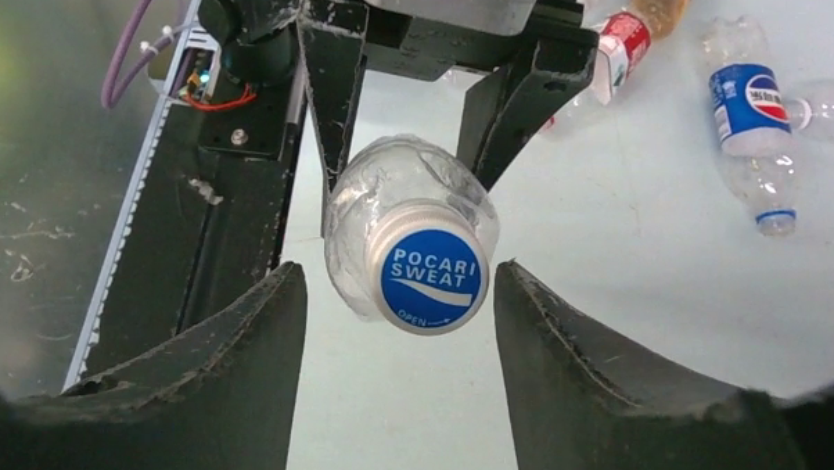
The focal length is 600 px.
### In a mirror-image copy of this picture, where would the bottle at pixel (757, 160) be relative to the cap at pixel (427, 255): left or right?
left

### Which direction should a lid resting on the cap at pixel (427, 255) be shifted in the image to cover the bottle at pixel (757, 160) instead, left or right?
right

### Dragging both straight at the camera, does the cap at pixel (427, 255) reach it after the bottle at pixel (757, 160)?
no

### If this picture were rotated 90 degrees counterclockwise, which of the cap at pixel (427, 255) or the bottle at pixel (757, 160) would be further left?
the bottle

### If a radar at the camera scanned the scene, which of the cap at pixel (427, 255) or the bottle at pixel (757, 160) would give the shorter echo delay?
the cap

